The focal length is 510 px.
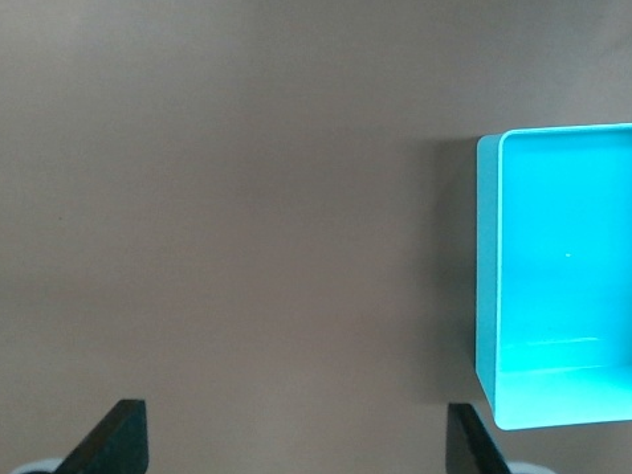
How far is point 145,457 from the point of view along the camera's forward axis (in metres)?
0.154

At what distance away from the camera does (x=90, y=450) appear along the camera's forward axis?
12.4 centimetres

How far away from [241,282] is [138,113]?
0.207 meters

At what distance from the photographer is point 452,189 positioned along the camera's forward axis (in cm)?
54.7

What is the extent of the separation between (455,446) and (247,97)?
17.46 inches

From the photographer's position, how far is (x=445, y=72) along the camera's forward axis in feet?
1.688

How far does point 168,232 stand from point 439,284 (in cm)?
30.2

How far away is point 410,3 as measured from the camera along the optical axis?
0.499 meters

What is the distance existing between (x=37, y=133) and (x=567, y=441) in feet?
2.298

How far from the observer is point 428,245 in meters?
0.562

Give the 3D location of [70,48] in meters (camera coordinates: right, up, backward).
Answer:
(-0.243, 0.187, -0.510)

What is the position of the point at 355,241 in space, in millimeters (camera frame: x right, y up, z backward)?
(44, -5, -559)

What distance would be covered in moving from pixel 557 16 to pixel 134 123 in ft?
1.458

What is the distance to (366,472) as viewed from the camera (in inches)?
24.78

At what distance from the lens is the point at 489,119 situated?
1.735 ft

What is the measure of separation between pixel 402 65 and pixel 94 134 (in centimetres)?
32.2

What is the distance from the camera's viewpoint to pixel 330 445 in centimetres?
62.1

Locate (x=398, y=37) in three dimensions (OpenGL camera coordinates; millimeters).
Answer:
(82, 200, -506)
